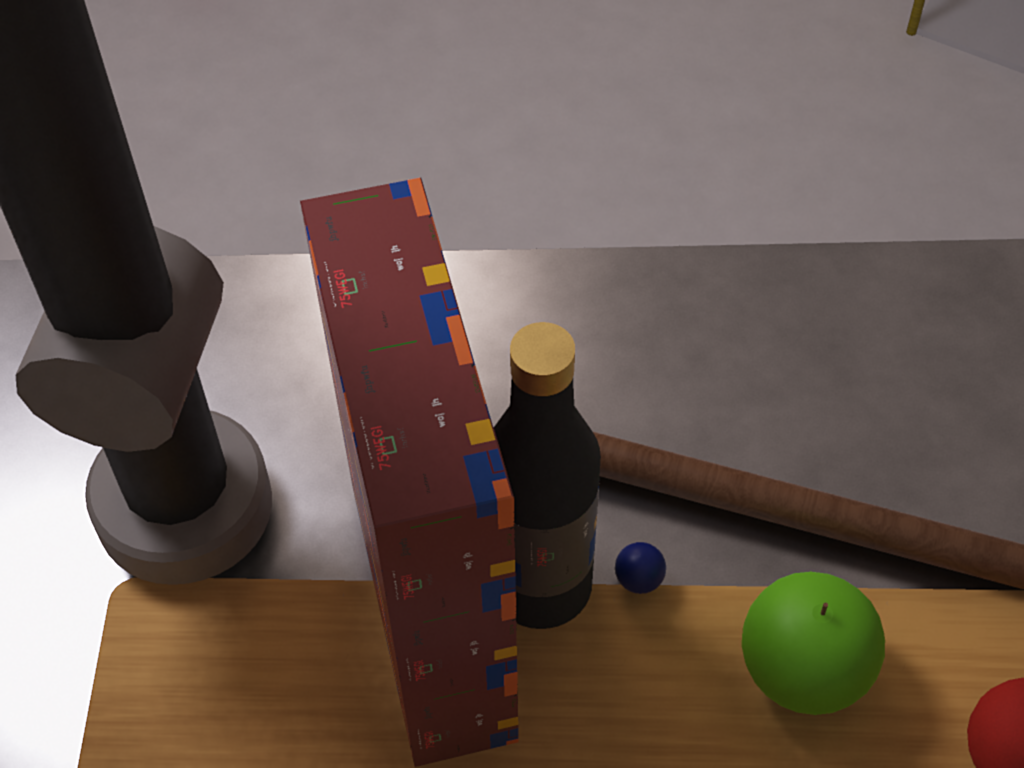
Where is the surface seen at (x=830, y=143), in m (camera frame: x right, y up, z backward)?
(0.417, 0.315, -2.062)

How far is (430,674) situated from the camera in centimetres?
75.9

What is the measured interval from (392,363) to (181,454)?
21.6 cm

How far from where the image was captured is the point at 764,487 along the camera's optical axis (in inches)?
36.14

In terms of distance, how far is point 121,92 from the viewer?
2.129 m

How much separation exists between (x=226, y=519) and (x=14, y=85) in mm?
346

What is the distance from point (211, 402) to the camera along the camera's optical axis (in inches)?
38.94

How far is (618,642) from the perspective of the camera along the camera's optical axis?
891mm

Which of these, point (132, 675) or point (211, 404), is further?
point (211, 404)

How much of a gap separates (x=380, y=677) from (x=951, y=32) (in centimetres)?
158.6

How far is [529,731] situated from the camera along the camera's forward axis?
2.826ft

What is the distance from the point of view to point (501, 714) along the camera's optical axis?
820 mm

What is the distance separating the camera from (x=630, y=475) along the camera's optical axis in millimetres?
932

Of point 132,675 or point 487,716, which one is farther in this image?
point 132,675

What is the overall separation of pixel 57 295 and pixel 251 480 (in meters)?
0.220

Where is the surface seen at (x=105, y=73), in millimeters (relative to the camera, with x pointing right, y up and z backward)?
(-170, 130, -659)
